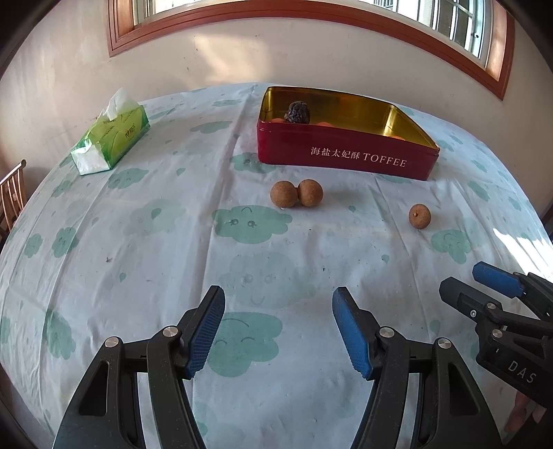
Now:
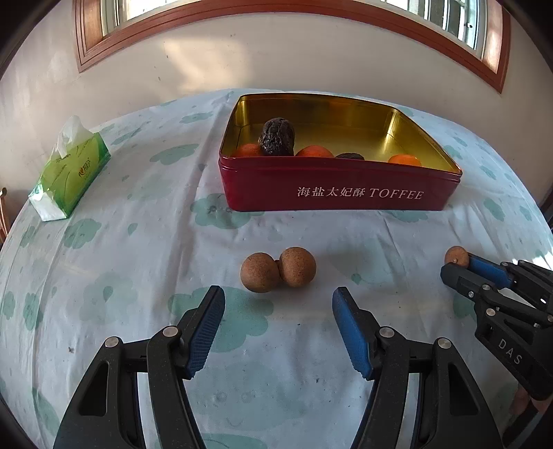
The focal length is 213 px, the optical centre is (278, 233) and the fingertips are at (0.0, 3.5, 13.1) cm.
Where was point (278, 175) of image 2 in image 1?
[298, 137]
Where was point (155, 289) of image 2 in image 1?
[201, 206]
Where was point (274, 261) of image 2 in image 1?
[294, 187]
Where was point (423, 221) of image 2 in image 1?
[407, 184]
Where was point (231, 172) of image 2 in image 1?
[266, 132]
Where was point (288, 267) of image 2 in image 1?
[303, 188]
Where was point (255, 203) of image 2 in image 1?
[280, 158]
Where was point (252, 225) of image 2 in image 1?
[277, 172]
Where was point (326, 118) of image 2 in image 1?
[336, 110]
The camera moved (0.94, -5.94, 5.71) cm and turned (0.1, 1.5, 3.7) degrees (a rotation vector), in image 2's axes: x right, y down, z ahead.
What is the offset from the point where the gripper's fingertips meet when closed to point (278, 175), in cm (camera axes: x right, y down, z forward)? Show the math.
In image 1: (298, 137)
Lens distortion: too large to triangulate
Depth ≈ 14.9 cm
Right of the camera = (x − centre x) × depth ÷ focal length = (278 − 278) × 14.9 ÷ 213 = 0.0 cm
Down from the camera = (y − centre y) × depth ÷ focal length = (175 − 233) × 14.9 ÷ 213 = -4.1 cm
From the fingertips = (right, down, depth) − fingertips = (0.0, -4.1, 14.9) − (0.0, 3.5, 13.1) = (0.0, -7.6, 1.8) cm
If I closed now, would that point be between the fingertips? no
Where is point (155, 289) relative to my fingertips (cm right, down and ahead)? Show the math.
In image 1: (201, 206)
Lens distortion: too large to triangulate
Depth ≈ 13.0 cm
Right of the camera ≈ -8.8 cm
Down from the camera ≈ 3.9 cm
From the fingertips = (right, down, depth) − fingertips = (-8.8, 3.9, 13.0) − (0.0, 3.5, 13.1) = (-8.8, 0.4, -0.1) cm
If I closed now, would that point be between the fingertips? no
